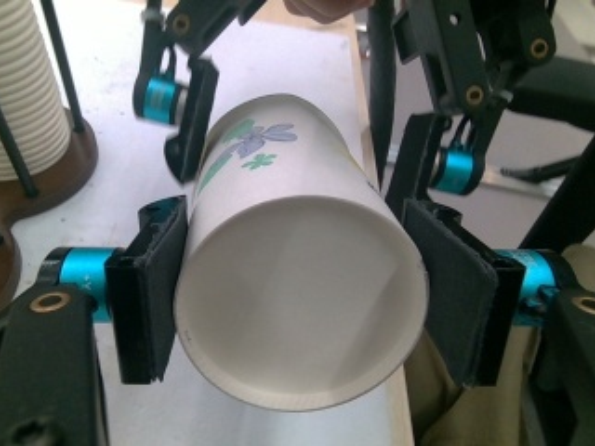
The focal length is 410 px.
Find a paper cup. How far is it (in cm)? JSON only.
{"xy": [304, 285], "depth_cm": 8.2}
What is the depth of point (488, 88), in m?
0.120
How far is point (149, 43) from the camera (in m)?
0.124
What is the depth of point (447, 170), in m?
0.129
